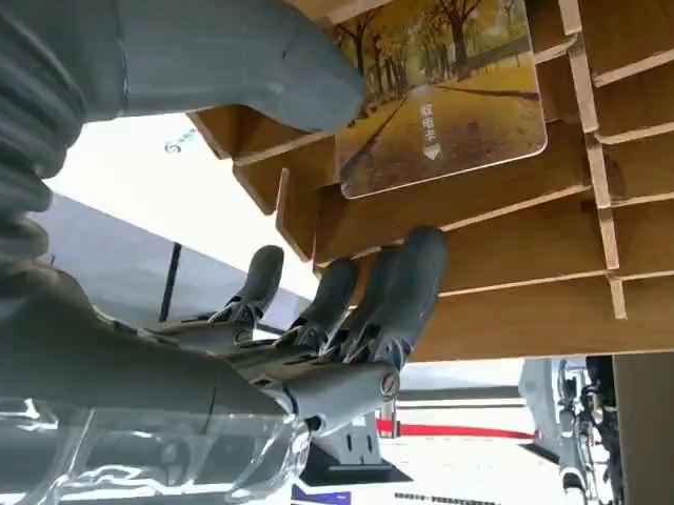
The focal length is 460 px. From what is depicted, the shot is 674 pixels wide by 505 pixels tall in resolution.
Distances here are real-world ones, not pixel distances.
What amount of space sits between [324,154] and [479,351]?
0.328 feet

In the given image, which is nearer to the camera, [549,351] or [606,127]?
[606,127]

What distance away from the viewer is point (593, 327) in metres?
0.162

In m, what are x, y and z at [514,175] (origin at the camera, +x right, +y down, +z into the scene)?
(0.056, -0.025, 0.142)

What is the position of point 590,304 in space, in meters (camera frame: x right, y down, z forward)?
(0.095, 0.020, 0.165)

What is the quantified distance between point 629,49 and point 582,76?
0.011 metres

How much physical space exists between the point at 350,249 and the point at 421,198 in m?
0.033

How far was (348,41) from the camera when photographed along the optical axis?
0.430 ft

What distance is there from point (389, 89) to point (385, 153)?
17mm

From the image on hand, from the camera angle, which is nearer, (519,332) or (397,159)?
(397,159)

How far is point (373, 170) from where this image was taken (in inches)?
4.87

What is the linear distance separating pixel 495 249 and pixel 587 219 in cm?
3.3

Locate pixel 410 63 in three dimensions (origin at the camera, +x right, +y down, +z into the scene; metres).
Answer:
(0.020, -0.050, 0.120)

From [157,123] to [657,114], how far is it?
0.735ft

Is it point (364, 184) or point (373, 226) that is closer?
point (364, 184)

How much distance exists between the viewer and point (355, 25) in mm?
130

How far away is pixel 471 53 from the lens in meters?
0.111

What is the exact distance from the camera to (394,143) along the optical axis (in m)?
0.121

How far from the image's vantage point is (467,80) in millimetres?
111

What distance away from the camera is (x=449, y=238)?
0.582 feet

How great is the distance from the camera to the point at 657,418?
0.554 ft
